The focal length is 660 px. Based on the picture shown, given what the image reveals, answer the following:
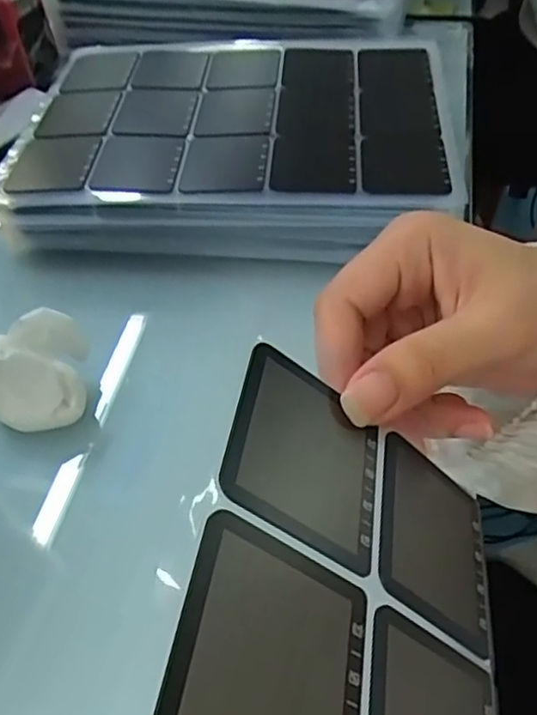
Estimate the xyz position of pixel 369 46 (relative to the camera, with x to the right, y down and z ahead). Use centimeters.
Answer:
(7.5, -22.9, 48.6)

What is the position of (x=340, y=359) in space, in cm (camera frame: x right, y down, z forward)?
(2.4, 0.1, 21.9)

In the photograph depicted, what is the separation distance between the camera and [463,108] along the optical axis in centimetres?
56.2

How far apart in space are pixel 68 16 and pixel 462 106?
1.198 feet

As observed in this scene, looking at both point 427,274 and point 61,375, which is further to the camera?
point 61,375

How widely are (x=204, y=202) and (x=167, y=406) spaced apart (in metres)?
0.14

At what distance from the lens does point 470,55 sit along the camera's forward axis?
589mm

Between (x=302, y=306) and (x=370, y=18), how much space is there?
0.905ft

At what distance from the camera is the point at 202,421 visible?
450 millimetres

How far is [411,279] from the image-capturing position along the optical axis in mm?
227

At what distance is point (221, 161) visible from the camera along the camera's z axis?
390 millimetres

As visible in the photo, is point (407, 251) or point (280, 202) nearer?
point (407, 251)

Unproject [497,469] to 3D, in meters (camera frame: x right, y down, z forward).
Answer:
(0.093, 0.046, 0.267)

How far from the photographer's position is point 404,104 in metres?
0.43

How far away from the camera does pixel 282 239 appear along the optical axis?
38.1cm

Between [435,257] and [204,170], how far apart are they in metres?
0.20

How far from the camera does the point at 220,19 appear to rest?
0.56 meters

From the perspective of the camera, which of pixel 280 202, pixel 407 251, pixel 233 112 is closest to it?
pixel 407 251

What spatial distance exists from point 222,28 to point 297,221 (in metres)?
0.29

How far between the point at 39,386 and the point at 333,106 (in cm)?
27.5

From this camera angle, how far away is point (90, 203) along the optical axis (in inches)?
15.25

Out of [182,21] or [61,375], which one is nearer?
[61,375]

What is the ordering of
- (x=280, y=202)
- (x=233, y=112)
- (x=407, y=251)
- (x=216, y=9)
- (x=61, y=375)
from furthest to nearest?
(x=216, y=9)
(x=233, y=112)
(x=280, y=202)
(x=61, y=375)
(x=407, y=251)
